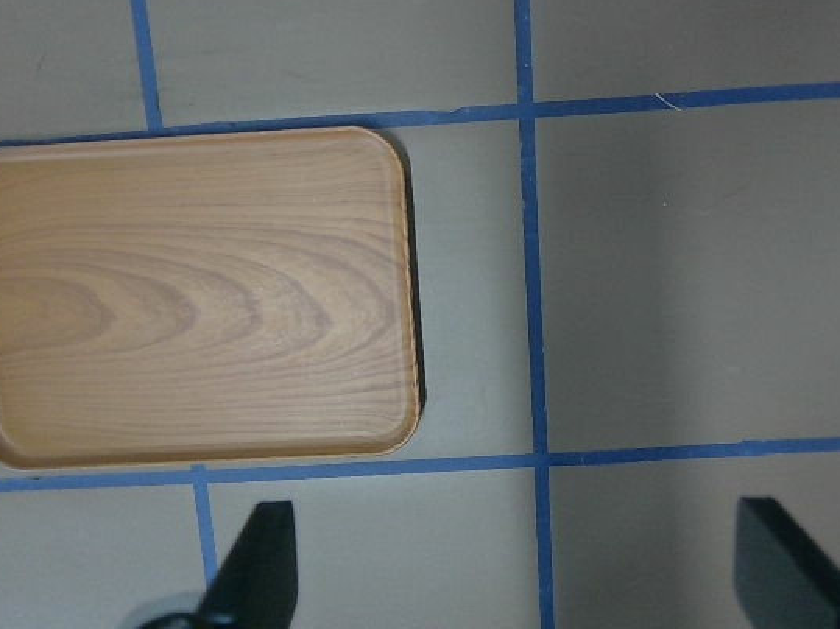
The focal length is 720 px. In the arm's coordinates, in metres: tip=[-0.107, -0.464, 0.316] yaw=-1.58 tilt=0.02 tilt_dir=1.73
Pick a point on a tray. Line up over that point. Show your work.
Tray: at (192, 298)
Spot straight below the gripper: (485, 286)
Gap right in the image ≈ -0.200 m
Gap up in the image ≈ -0.004 m
Image right, in the arm's axes = (cos(yaw), sin(yaw)) = (cos(-1.58), sin(-1.58)) = (-0.009, -1.000)
Image up, in the arm's axes = (-sin(yaw), cos(yaw)) = (1.000, -0.009)
Move = gap right × image right + gap up × image up = -0.200 × (-0.009, -1.000) + (-0.004) × (1.000, -0.009) = (-0.002, 0.200) m
Target = tip + move = (-0.107, -0.464) + (-0.002, 0.200) = (-0.109, -0.264) m
Length of the move = √((-0.002)² + 0.200²) = 0.200 m
Already lined up (within 0.02 m)? 0.200 ≥ 0.02, so no
